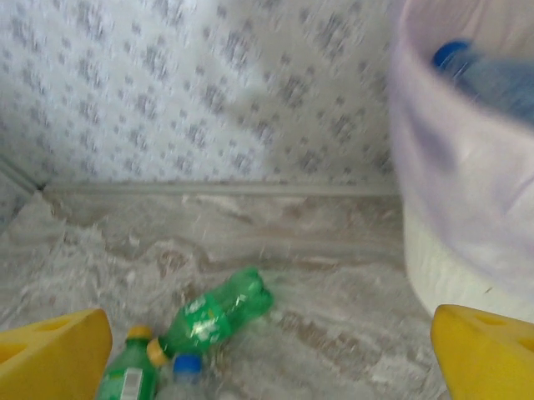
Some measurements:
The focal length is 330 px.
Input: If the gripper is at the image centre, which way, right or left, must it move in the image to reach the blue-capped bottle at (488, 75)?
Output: right
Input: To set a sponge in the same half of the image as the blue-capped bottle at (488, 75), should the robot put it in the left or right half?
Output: right
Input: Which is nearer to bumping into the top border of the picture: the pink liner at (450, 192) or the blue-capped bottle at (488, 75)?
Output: the blue-capped bottle
